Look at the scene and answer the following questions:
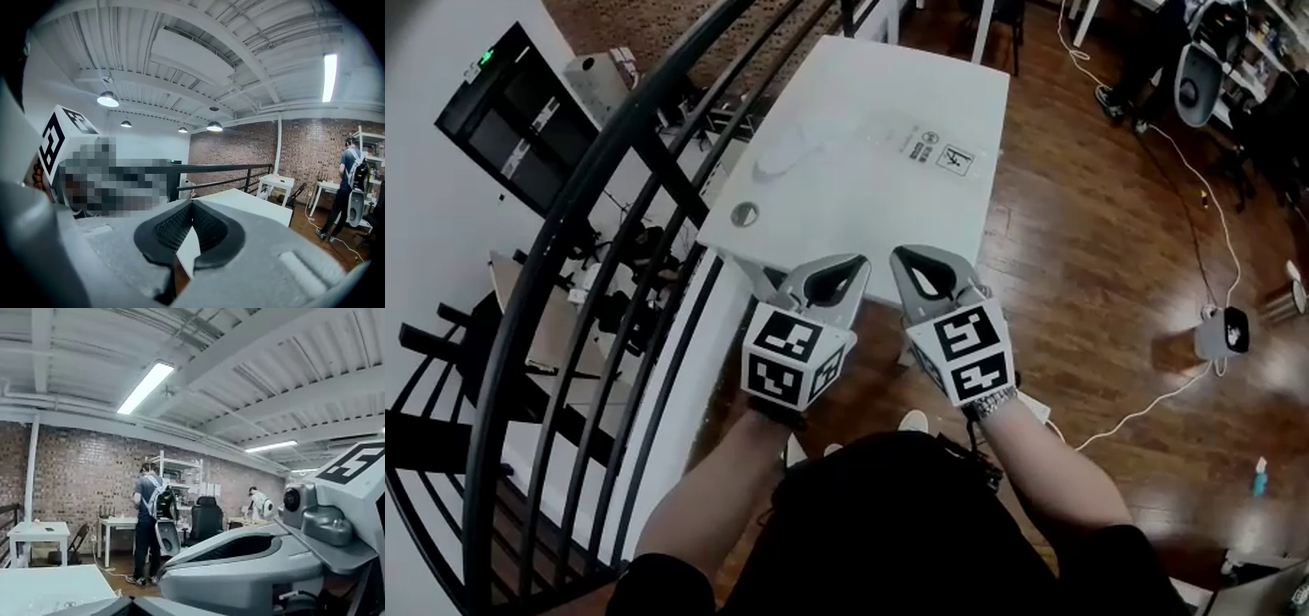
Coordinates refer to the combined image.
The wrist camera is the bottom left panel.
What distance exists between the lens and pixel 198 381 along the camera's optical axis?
2.41m

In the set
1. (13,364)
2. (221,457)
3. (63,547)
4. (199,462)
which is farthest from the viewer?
(221,457)

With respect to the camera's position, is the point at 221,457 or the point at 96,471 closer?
the point at 96,471

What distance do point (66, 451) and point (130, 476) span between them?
1.22 m

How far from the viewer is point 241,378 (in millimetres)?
2780

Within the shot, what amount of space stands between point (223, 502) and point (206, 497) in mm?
1790

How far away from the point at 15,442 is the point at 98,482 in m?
1.55

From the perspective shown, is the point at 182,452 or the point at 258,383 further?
the point at 182,452

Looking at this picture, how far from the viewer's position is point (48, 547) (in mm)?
2013

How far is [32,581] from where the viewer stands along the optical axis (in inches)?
16.87

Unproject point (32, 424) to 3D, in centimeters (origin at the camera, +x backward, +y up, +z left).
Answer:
(-228.5, 76.1, 247.1)

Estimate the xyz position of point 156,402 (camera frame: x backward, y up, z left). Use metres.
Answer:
(-3.083, 1.000, 0.568)

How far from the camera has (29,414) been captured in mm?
2244

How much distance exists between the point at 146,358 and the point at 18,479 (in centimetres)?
256.5

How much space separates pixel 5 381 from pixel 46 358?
101.3 centimetres

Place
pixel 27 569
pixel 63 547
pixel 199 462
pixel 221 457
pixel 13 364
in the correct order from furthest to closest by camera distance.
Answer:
pixel 221 457
pixel 199 462
pixel 13 364
pixel 63 547
pixel 27 569

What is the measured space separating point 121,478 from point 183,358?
2.15 metres

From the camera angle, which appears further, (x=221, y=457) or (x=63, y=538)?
(x=221, y=457)

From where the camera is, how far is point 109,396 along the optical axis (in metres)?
2.98

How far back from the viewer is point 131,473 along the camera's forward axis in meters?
3.30

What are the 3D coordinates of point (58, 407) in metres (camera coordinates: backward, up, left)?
(-2.340, 0.945, 1.942)

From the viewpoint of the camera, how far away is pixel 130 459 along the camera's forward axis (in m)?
3.33

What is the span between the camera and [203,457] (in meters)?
4.54
